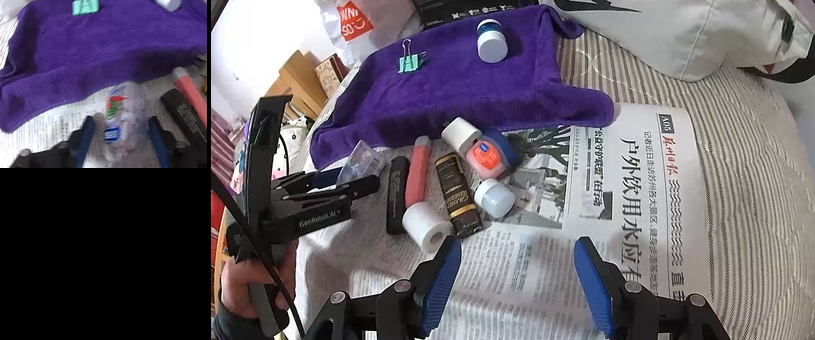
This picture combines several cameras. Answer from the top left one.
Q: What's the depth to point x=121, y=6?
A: 8.0 inches
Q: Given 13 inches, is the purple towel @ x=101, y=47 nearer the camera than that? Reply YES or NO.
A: YES
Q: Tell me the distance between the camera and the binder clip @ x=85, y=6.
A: 7.6 inches
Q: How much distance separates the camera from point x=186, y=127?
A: 3.9 inches
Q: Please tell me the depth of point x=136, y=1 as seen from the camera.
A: 8.2 inches
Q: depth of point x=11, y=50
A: 5.6 inches
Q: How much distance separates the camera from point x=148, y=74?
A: 5.1 inches
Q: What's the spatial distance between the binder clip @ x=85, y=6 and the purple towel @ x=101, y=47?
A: 3.7 inches
